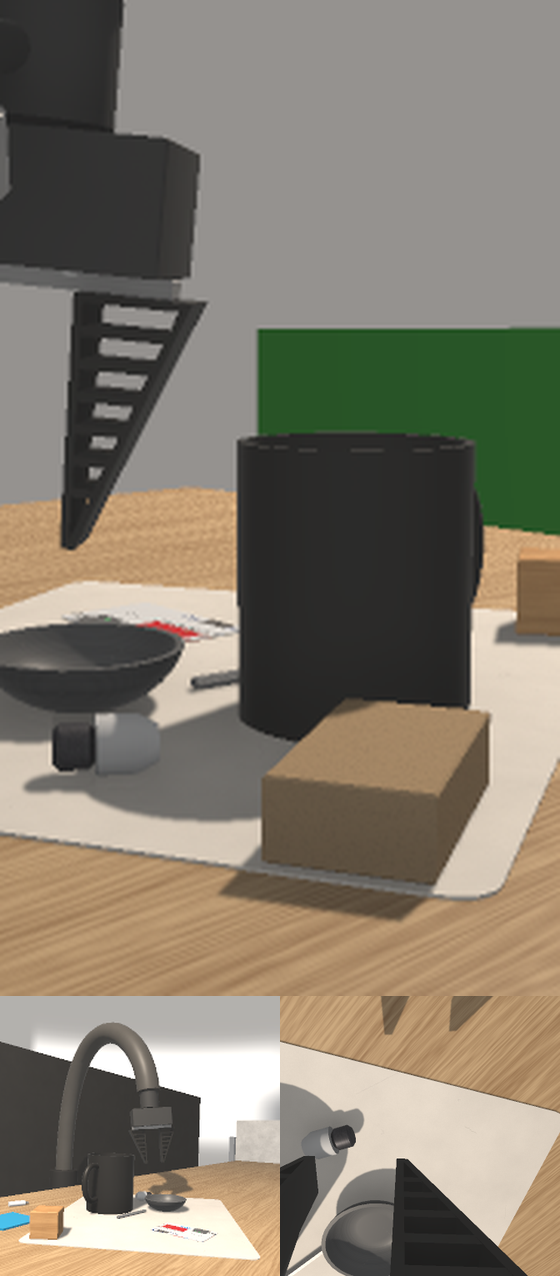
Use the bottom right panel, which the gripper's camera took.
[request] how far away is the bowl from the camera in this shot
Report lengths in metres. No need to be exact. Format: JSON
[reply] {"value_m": 0.22}
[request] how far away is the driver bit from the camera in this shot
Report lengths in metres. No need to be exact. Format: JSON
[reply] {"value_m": 0.23}
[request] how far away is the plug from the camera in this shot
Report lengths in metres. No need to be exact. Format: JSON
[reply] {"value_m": 0.17}
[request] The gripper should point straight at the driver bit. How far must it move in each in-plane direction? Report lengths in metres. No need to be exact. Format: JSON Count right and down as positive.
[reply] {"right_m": -0.07, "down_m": 0.13}
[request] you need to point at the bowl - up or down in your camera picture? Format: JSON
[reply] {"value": "down"}
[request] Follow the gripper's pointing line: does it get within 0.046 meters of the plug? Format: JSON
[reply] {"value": true}
